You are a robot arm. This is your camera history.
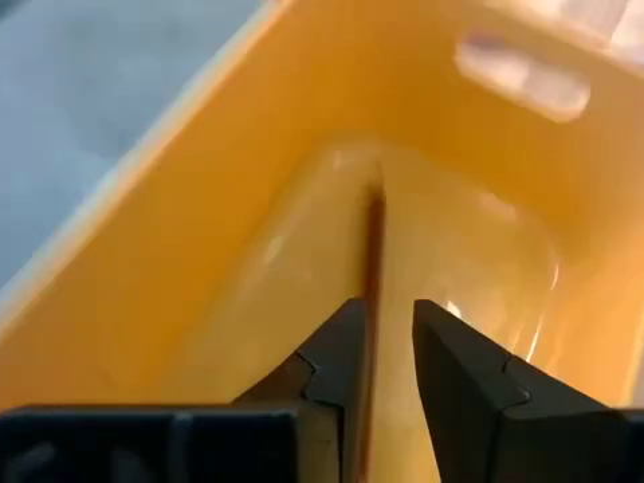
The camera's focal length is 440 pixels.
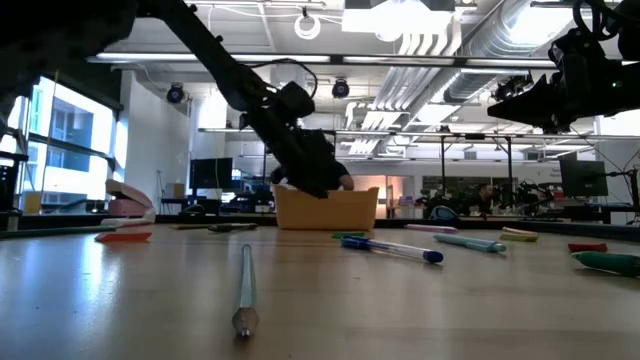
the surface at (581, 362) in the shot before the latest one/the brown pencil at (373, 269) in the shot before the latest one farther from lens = brown pencil at (373, 269) in the shot before the latest one
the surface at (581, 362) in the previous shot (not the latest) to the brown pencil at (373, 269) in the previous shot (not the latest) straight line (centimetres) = 8.1
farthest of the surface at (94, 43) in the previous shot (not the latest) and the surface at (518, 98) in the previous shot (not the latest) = surface at (94, 43) in the previous shot (not the latest)
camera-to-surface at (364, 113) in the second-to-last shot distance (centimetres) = 18.5
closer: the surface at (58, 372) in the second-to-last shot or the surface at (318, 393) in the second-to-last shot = surface at (318, 393) in the second-to-last shot
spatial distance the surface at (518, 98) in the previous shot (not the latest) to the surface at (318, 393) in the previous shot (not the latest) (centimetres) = 13.4
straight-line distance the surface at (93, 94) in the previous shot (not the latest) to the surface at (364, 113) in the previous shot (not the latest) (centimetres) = 12.4
